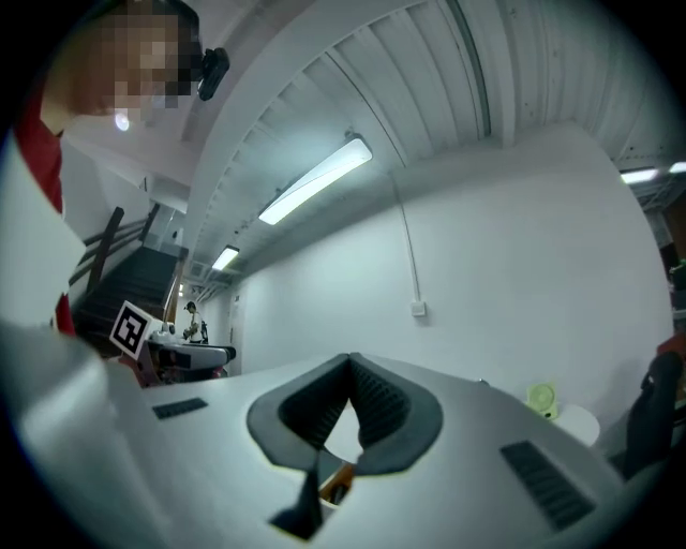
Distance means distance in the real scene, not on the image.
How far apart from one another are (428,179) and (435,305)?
3.437ft

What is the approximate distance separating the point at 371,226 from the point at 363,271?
42.9 centimetres

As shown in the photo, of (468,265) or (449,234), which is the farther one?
(449,234)

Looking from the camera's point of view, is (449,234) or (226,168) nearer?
(449,234)

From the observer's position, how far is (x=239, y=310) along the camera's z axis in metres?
3.096

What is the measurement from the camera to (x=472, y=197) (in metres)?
0.935

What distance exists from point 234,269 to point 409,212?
390.5 cm

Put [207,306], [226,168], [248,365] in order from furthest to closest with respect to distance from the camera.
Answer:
[207,306] → [248,365] → [226,168]

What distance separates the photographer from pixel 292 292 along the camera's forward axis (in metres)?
1.955

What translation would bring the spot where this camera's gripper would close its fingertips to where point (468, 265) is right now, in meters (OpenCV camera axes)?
(0.776, -0.110, 0.774)

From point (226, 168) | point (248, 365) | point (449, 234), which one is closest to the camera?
point (449, 234)

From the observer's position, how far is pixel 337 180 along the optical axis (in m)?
1.574

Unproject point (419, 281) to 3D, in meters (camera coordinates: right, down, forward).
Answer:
(0.501, 0.049, 1.061)

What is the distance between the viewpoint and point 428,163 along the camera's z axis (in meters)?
1.218

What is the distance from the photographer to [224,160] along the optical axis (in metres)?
1.132

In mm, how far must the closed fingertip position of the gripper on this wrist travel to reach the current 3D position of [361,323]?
1204

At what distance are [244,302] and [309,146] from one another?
119.03 inches

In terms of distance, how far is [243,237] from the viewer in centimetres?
251.7

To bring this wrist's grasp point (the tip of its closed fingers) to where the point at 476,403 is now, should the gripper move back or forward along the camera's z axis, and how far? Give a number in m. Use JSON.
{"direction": "back", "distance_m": 0.063}

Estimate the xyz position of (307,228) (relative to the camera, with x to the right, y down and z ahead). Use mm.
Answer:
(-544, -619, 2116)

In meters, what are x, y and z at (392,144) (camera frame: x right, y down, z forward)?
(0.397, -1.132, 1.154)

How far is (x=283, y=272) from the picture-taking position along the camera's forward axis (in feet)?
7.261

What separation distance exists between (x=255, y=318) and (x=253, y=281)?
795mm

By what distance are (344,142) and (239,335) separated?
363.2cm

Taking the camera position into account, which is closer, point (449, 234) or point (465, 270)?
point (465, 270)

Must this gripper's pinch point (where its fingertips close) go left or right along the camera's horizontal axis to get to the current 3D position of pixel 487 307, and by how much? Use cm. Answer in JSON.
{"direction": "right", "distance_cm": 82.7}

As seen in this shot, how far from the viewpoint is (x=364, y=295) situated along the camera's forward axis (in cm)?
130.0
